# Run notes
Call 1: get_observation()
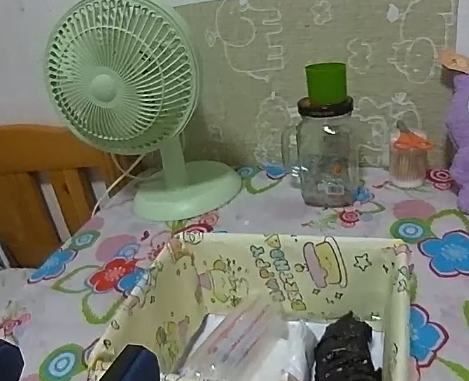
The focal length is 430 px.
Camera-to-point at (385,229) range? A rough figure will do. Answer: 0.50 m, roughly.
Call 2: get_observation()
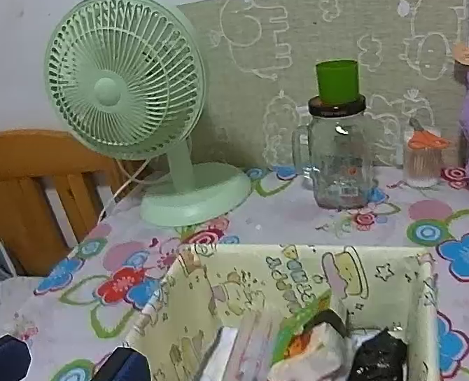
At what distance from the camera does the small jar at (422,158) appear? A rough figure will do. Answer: Approximately 0.54 m.
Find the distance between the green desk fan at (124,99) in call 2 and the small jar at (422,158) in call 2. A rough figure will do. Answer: It's about 0.39 m.
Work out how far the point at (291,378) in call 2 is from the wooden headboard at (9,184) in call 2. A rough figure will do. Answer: Roughly 0.89 m.
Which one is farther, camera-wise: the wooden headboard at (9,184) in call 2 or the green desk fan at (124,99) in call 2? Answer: The wooden headboard is deeper.
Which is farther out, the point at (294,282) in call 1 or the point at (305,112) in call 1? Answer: the point at (305,112) in call 1
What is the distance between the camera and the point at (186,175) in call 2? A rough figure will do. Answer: 0.64 m.
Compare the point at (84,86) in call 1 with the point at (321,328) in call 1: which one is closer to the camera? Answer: The point at (321,328) in call 1 is the nearer one.
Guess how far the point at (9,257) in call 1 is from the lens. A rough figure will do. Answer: Roughly 1.04 m.
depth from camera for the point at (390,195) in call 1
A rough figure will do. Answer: 0.58 m from the camera.
